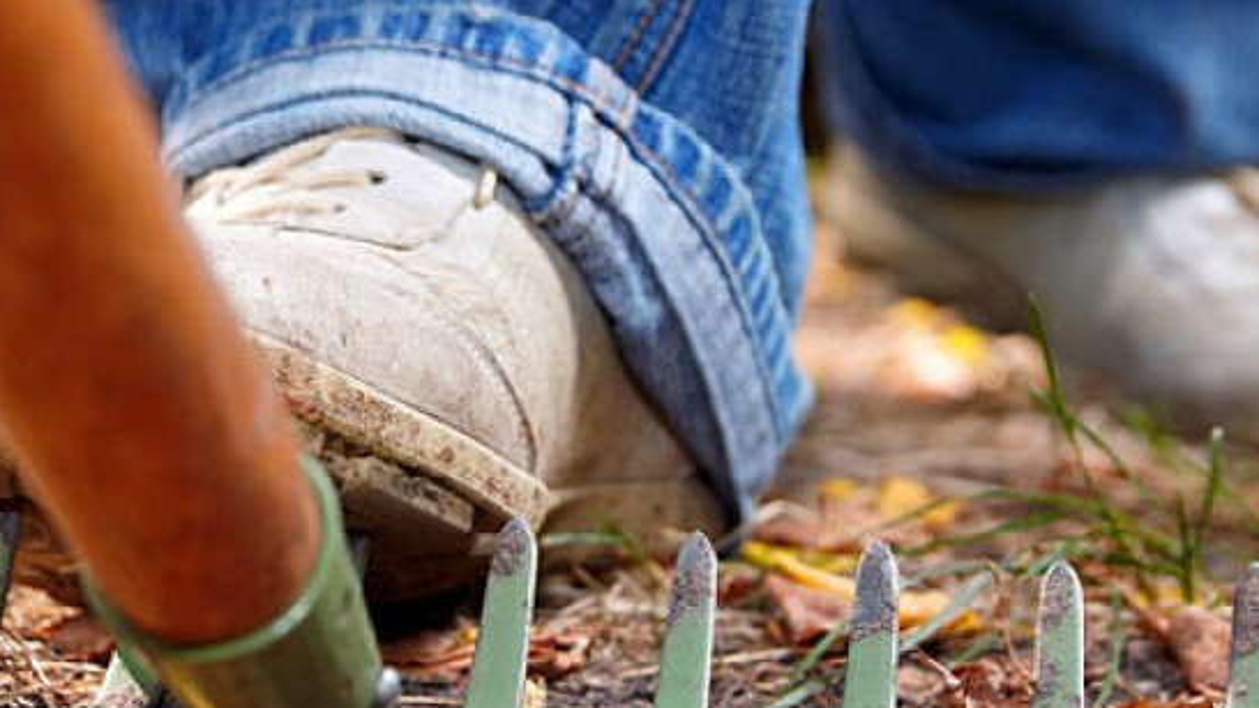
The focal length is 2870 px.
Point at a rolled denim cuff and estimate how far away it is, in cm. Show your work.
Location: (570, 190)
Edge pixels: (280, 28), (810, 393)
Size in the image = √((810 − 280)² + (393 − 28)²) = 644 px
Actual size ≈ 13.0 cm
Distance from the camera = focal length × actual size ÷ size in the image = 2870 × 13.0 ÷ 644 = 57.9 cm
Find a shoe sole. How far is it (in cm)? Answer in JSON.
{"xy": [337, 430], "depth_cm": 48.8}
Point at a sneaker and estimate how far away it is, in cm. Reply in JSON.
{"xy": [397, 365], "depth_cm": 50.2}
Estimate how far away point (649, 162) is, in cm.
57.8
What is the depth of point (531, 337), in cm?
54.7
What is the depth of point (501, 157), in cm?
56.1
